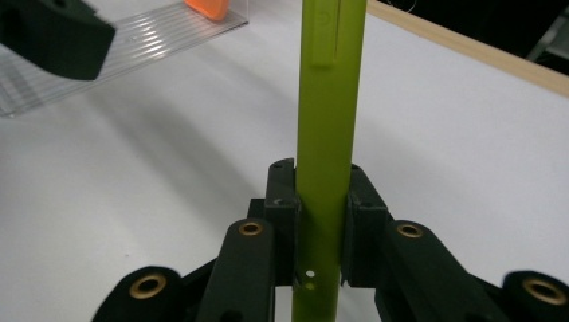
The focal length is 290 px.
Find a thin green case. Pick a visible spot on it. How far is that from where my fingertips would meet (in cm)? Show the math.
Where the fingertips would meet: pixel (307, 178), depth ≈ 11.2 cm
Thin green case: pixel (329, 101), depth ≈ 7.3 cm
Forward = object depth − fingertip depth = 7.3 − 11.2 = -3.9 cm
Right of the fingertips ≈ 0.3 cm
Down from the fingertips ≈ -2.2 cm
Distance = √(forward² + right² + down²) = √((-3.9)² + 0.3² + (-2.2)²) = 4.5 cm
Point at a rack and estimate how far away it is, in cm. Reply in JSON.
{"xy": [134, 46], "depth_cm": 30.0}
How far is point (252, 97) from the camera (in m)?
0.257
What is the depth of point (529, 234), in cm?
18.5
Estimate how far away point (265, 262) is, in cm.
5.8
